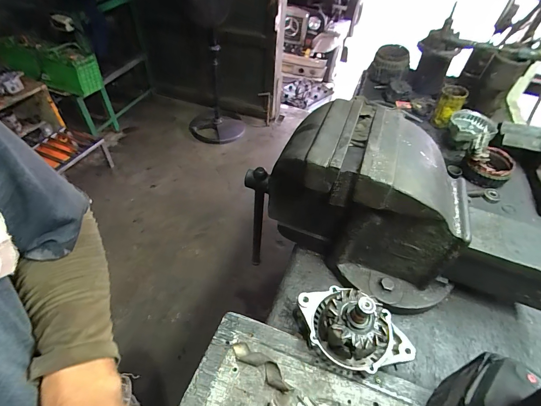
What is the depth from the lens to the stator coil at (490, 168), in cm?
81.1
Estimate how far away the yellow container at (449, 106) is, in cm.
96.0
